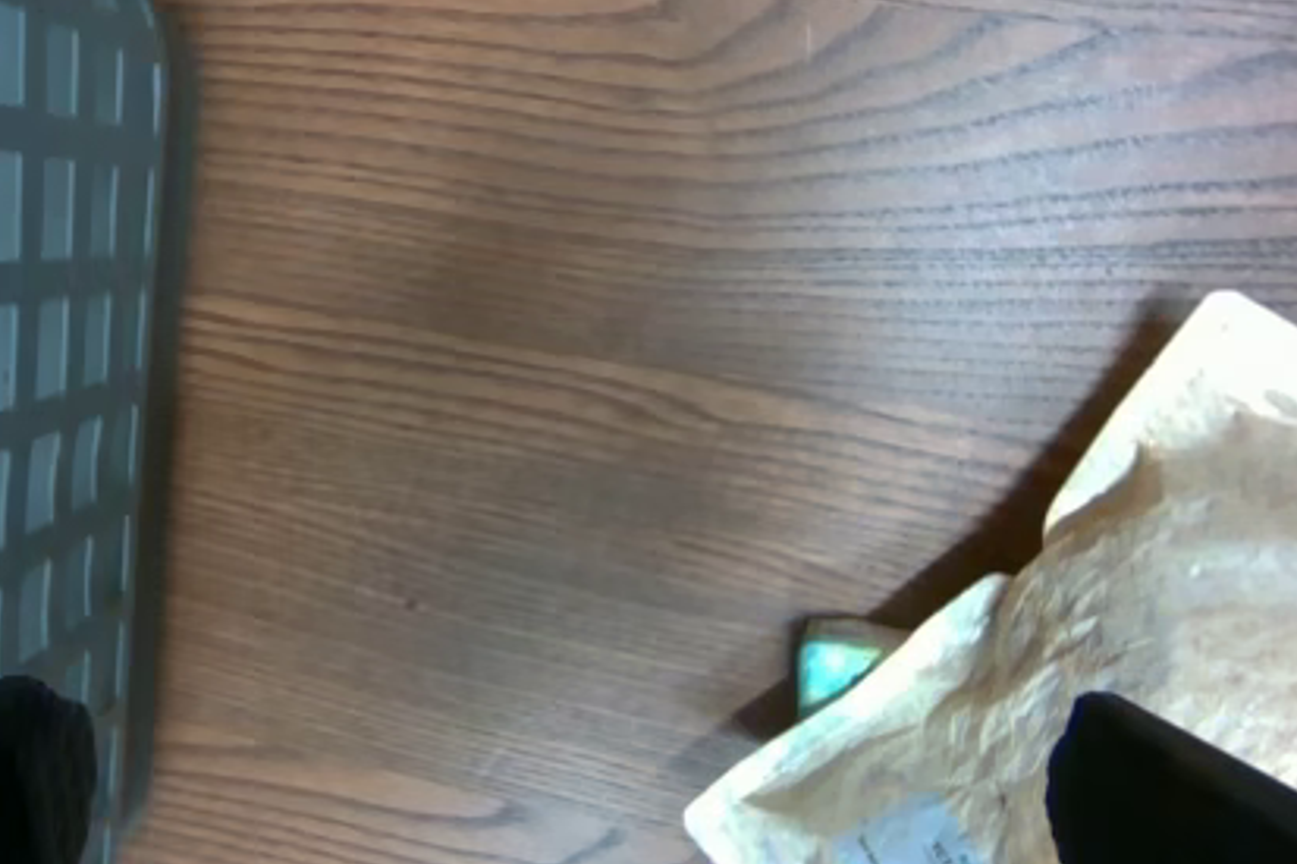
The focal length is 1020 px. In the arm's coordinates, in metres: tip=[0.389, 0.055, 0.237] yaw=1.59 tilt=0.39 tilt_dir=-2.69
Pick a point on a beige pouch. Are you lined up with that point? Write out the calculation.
Beige pouch: at (1264, 585)
Going straight down, the gripper lands at: (683, 412)
Error right in the picture: about 0.141 m
Error up in the picture: about -0.027 m
Picture right, in the arm's axes = (cos(yaw), sin(yaw)) = (cos(1.59), sin(1.59)) = (-0.019, 1.000)
Picture up, in the arm's axes = (-sin(yaw), cos(yaw)) = (-1.000, -0.019)
Move = error right * picture right + error up * picture up = 0.141 * (-0.019, 1.000) + (-0.027) * (-1.000, -0.019) = (0.024, 0.142) m
Goal = tip + move = (0.389, 0.055) + (0.024, 0.142) = (0.413, 0.197) m
Length of the move = sqrt(0.024^2 + 0.142^2) = 0.144 m
Lined up (within 0.02 m)? 0.144 >= 0.02, so no
